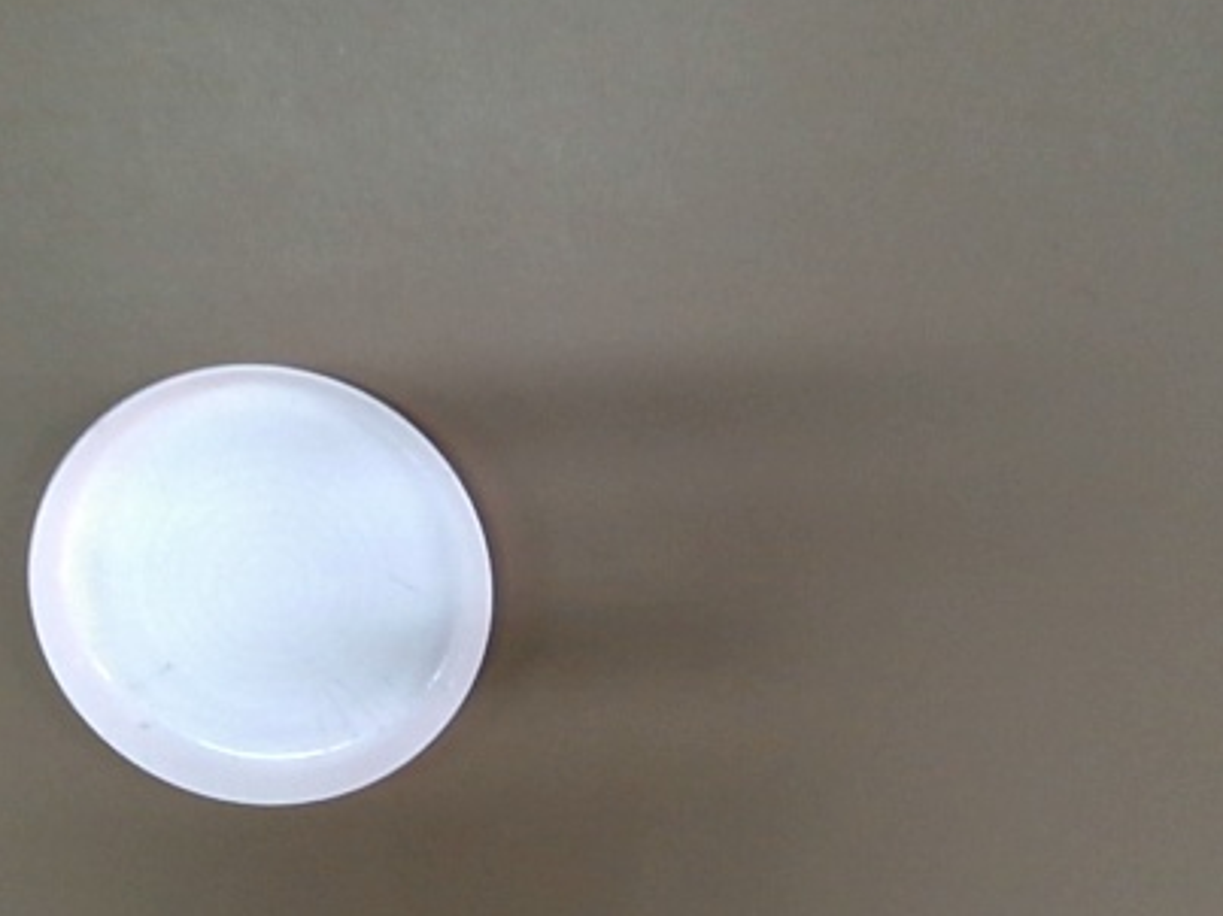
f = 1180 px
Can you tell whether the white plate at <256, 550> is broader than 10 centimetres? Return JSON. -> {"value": true}
